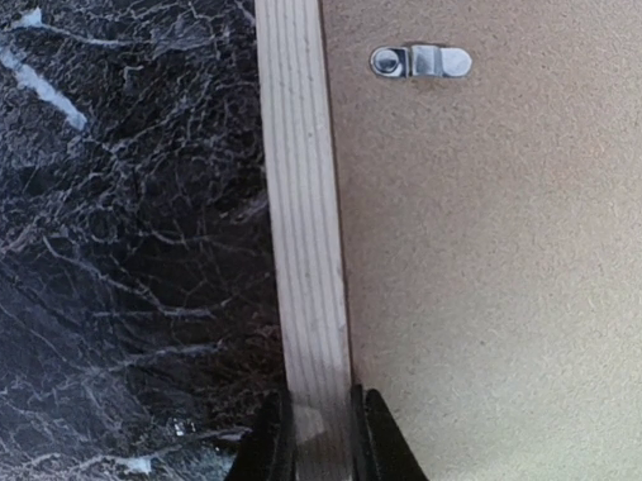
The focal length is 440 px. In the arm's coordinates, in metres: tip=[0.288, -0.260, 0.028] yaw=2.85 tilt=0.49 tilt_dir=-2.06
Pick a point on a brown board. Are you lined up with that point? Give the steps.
Brown board: at (535, 205)
Where the gripper would land: (320, 392)
Error right in the image ≈ 0.056 m
Error up in the image ≈ 0.047 m
Image right, in the arm's axes = (cos(yaw), sin(yaw)) = (cos(2.85), sin(2.85)) = (-0.958, 0.287)
Image up, in the arm's axes = (-sin(yaw), cos(yaw)) = (-0.287, -0.958)
Move = error right × image right + error up × image up = 0.056 × (-0.958, 0.287) + 0.047 × (-0.287, -0.958) = (-0.067, -0.029) m
Target = tip + move = (0.288, -0.260) + (-0.067, -0.029) = (0.221, -0.289) m
Distance to move = √((-0.067)² + (-0.029)²) = 0.073 m
Lined up (within 0.02 m)? 0.073 ≥ 0.02, so no
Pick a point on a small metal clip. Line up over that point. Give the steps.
Small metal clip: at (419, 60)
Where the gripper would land: (320, 392)
Error right in the image ≈ 0.025 m
Error up in the image ≈ 0.084 m
Image right, in the arm's axes = (cos(yaw), sin(yaw)) = (cos(2.85), sin(2.85)) = (-0.958, 0.287)
Image up, in the arm's axes = (-sin(yaw), cos(yaw)) = (-0.287, -0.958)
Move = error right × image right + error up × image up = 0.025 × (-0.958, 0.287) + 0.084 × (-0.287, -0.958) = (-0.048, -0.073) m
Target = tip + move = (0.288, -0.260) + (-0.048, -0.073) = (0.240, -0.333) m
Distance to move = √((-0.048)² + (-0.073)²) = 0.087 m
Lined up already (within 0.02 m)? 0.087 ≥ 0.02, so no
